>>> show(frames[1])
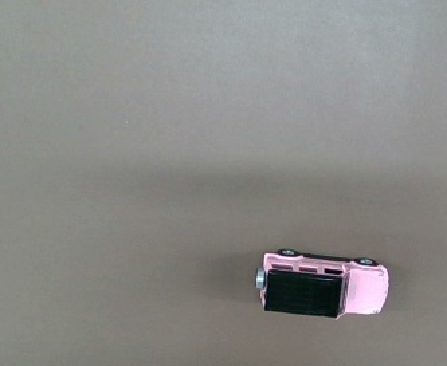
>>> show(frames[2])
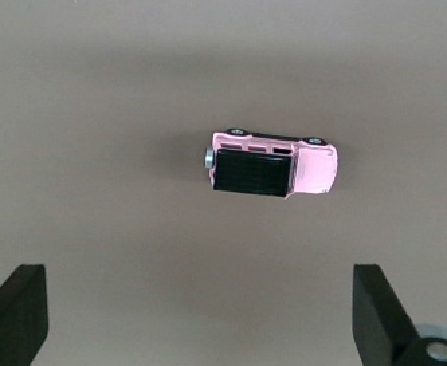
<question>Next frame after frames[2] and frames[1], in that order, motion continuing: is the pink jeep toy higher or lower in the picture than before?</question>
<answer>lower</answer>
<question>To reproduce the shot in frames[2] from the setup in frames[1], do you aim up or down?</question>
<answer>down</answer>
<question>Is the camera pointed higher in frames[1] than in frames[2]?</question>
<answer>yes</answer>
